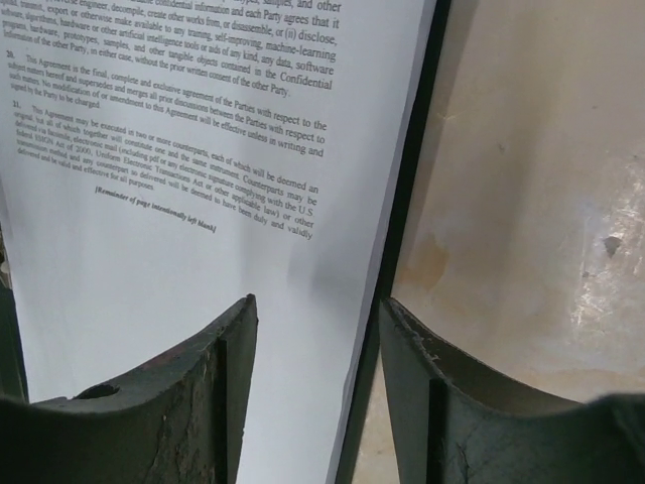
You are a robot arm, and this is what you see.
Q: Is the fingertip distance to the files located at (153, 304) shorter than 5.1cm? Return a boolean.
A: False
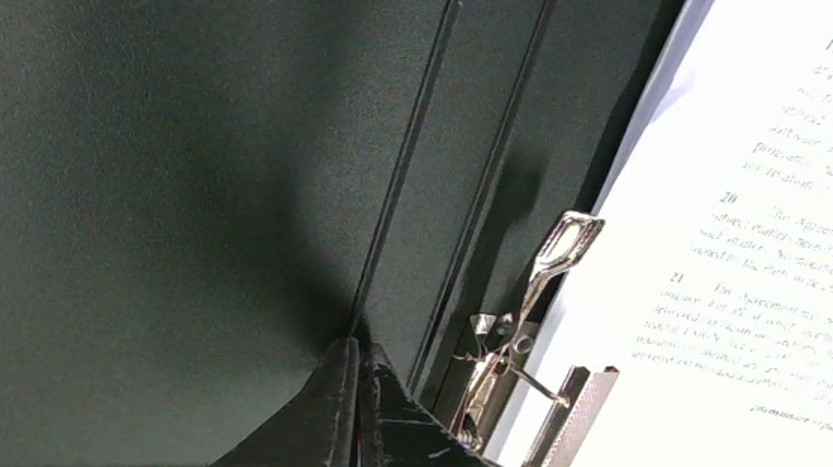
Q: Is the fingertip distance to the metal clip located at (578, 428) shorter than 2cm? Return a boolean.
A: False
